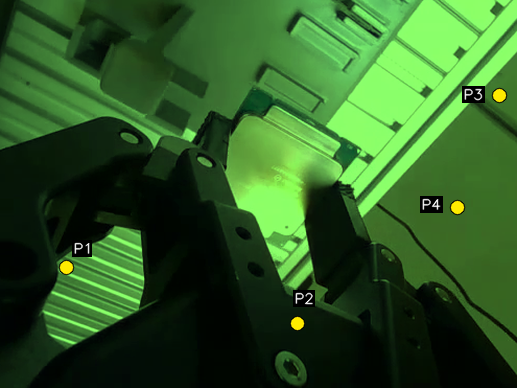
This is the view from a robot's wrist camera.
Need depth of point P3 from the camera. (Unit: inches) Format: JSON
{"result_in": 47.3}
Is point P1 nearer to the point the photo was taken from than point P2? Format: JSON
{"result": false}
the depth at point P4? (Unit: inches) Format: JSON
{"result_in": 55.8}
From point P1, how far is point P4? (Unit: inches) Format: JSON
{"result_in": 51.6}
